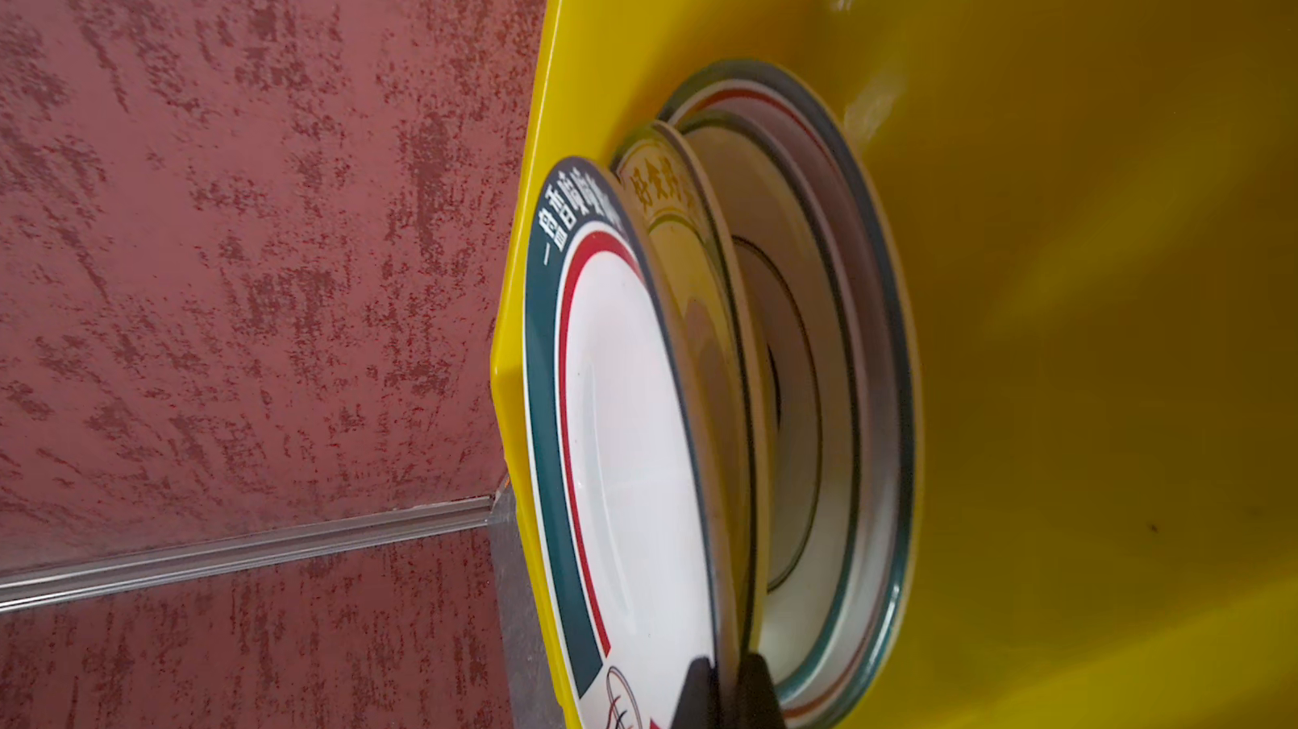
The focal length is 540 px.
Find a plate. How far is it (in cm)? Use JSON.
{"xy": [761, 132], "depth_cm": 13.9}
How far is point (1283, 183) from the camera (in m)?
0.107
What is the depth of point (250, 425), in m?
0.470
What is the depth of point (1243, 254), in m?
0.112
